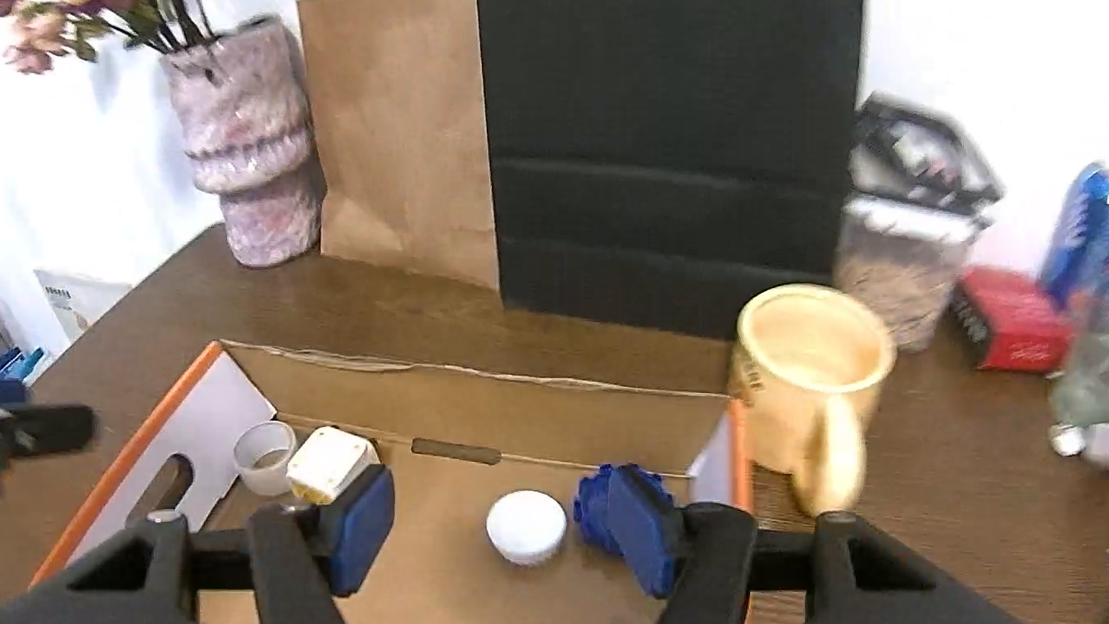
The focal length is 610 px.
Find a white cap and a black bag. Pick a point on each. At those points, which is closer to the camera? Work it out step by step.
White cap: pixel (527, 528), depth ≈ 31.4 cm
Black bag: pixel (670, 103), depth ≈ 36.3 cm
Compare the depths: 31.4 < 36.3
Answer: white cap
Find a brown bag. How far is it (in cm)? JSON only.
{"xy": [400, 120], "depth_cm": 49.1}
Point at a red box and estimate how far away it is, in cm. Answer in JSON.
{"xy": [1015, 329], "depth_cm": 35.4}
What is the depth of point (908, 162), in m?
0.330
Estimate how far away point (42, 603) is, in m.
0.053
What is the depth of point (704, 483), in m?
0.314
